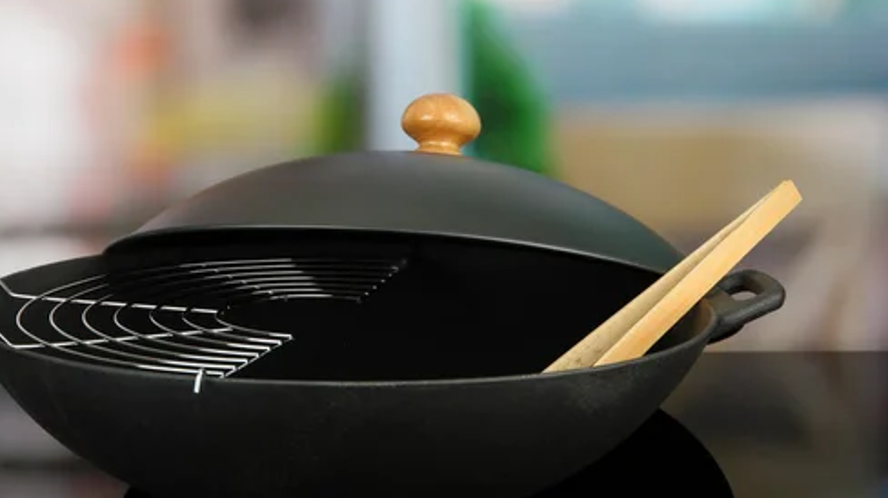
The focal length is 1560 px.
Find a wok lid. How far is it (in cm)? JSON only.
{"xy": [419, 199], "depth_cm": 84.1}
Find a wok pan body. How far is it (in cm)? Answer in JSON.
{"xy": [352, 409], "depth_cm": 65.3}
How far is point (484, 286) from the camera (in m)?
1.014
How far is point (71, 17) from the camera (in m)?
1.094
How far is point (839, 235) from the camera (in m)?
1.104
